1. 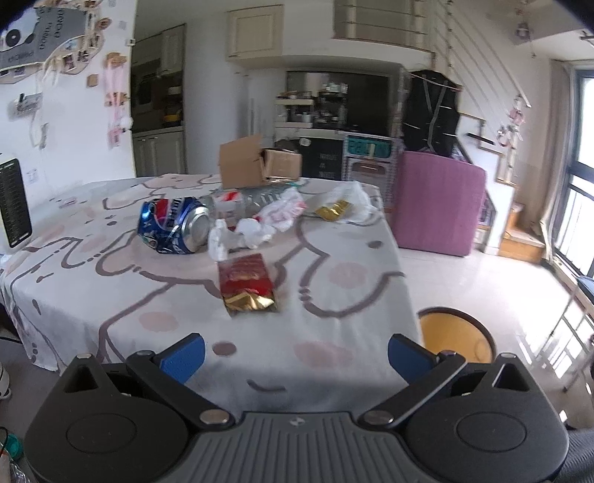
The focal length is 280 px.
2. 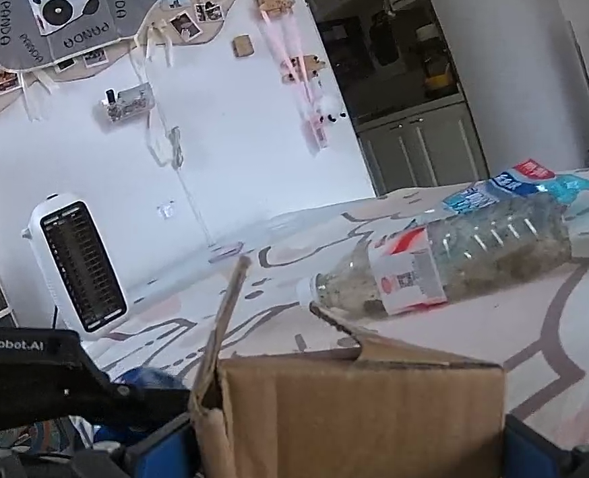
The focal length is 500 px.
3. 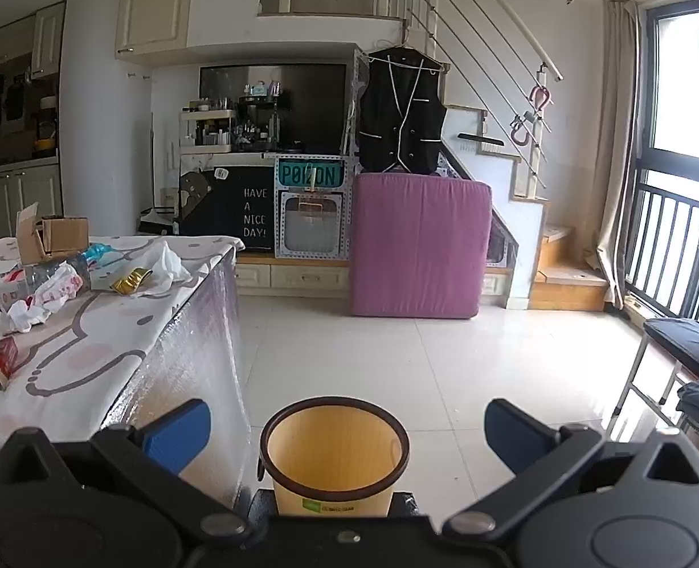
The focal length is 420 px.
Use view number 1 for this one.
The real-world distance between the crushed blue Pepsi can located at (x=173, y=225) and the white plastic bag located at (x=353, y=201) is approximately 1 foot.
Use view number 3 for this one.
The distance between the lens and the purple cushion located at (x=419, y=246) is 7 feet.
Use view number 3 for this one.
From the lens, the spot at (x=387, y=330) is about 7 feet away.
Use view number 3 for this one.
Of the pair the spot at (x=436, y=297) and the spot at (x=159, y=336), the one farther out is the spot at (x=436, y=297).
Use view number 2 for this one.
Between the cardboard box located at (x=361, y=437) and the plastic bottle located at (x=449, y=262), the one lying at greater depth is the plastic bottle.
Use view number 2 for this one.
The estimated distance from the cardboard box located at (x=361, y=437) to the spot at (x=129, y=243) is 4 feet.
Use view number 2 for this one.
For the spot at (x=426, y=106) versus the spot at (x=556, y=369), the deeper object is the spot at (x=426, y=106).
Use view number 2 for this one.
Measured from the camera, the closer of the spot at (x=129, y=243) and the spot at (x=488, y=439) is the spot at (x=488, y=439).
